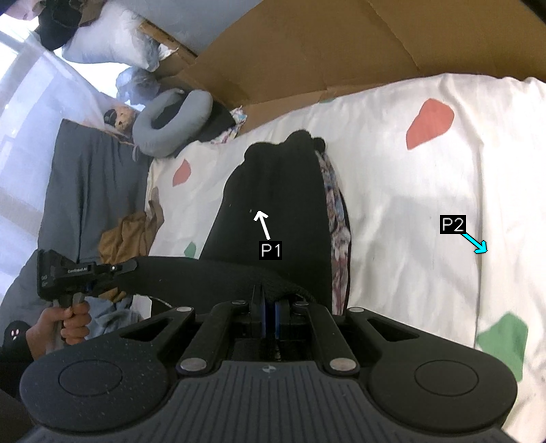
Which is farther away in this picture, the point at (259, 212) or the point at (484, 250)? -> The point at (259, 212) lies farther out.
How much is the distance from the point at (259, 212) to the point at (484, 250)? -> Roughly 0.247m in a straight line.
